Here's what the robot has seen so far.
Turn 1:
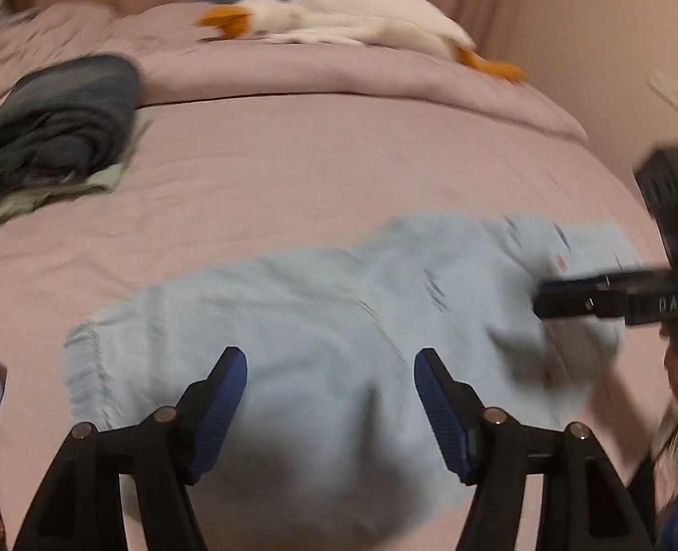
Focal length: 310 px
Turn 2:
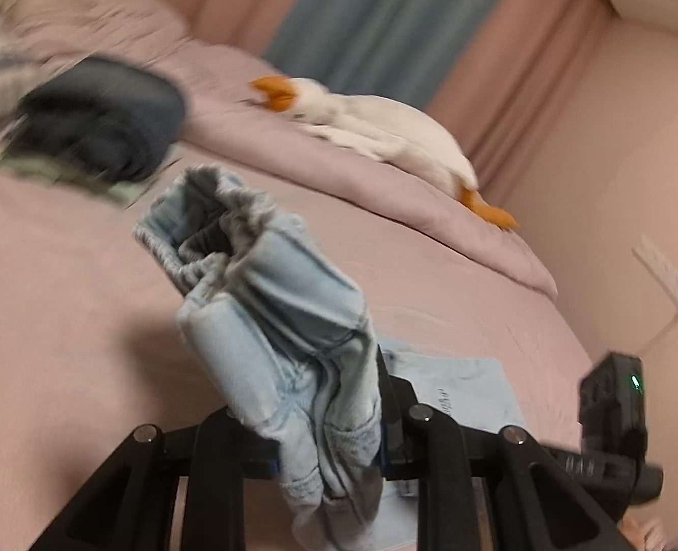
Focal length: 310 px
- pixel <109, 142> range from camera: 23.1 cm
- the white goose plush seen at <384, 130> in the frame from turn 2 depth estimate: 71.3 cm
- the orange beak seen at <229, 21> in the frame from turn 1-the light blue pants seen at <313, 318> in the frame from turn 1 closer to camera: The light blue pants
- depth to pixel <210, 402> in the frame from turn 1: 8.2 cm
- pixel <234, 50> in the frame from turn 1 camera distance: 38.4 cm
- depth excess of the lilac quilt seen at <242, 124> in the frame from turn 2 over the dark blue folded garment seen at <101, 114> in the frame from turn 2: 24.7 cm
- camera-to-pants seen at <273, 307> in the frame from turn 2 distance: 7.5 cm
